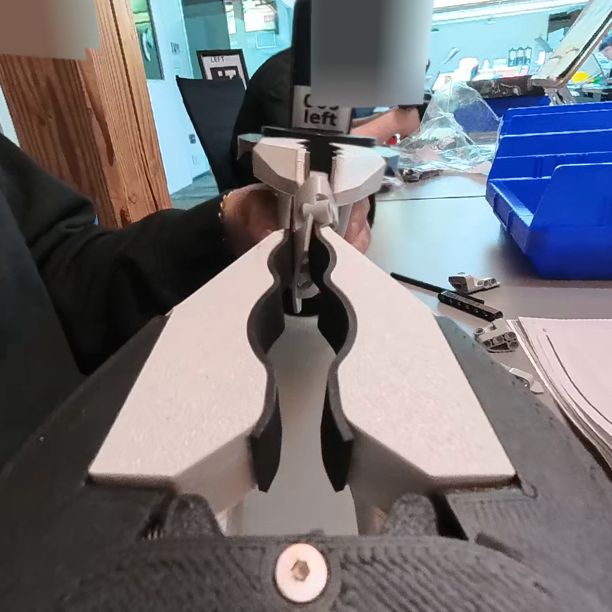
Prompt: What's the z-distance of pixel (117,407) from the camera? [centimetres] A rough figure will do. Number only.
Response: 7

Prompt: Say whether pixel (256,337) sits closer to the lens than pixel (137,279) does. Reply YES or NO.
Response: YES

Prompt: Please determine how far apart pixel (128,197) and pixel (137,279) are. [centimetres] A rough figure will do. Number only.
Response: 47

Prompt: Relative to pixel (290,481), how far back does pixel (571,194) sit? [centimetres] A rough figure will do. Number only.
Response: 13

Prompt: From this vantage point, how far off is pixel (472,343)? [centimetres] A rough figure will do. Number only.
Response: 9

